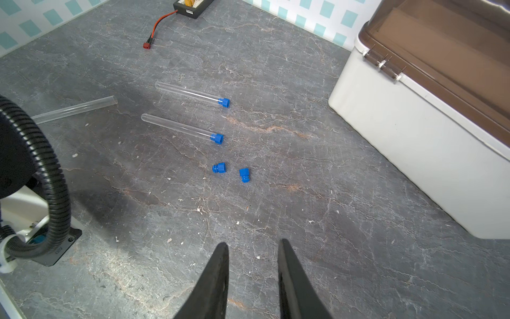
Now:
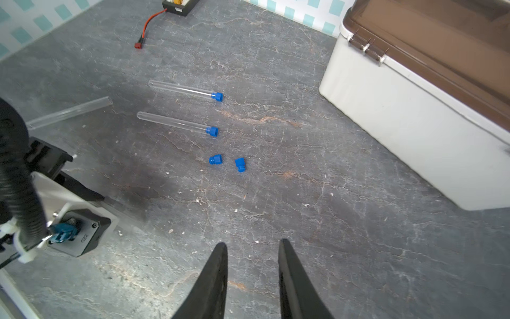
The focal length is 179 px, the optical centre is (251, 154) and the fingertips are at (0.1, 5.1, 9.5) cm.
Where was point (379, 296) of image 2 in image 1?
out of view
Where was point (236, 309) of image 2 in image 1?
out of view
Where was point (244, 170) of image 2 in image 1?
[248, 180]
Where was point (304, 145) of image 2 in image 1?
[311, 158]
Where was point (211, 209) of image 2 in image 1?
[212, 219]
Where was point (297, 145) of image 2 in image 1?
[304, 157]
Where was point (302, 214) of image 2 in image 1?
[306, 231]
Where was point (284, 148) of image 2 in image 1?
[290, 160]
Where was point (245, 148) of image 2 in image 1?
[250, 157]
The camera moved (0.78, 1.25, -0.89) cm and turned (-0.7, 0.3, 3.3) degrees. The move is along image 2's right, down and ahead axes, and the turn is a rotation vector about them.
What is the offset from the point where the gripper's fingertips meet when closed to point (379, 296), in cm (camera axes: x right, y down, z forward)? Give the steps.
Same point in image 1: out of view, so can't triangulate
Estimated depth ≈ 24.3 cm
Right of the camera ≈ 17.6 cm
Down from the camera ≈ 18.0 cm
Offset = (right, down, depth) - fingertips = (17.6, 18.0, 24.3) - (0.1, 5.1, 9.5) = (17.5, 12.9, 14.8) cm
Between the fingers? no
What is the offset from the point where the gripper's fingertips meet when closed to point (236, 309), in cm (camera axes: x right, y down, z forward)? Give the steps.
Same point in image 1: out of view, so can't triangulate
Estimated depth ≈ 23.4 cm
Right of the camera ≈ -1.9 cm
Down from the camera ≈ 18.9 cm
Offset = (right, down, depth) - fingertips = (-1.9, 18.9, 23.4) - (0.1, 5.1, 9.5) = (-2.0, 13.8, 13.9) cm
Between the fingers? no
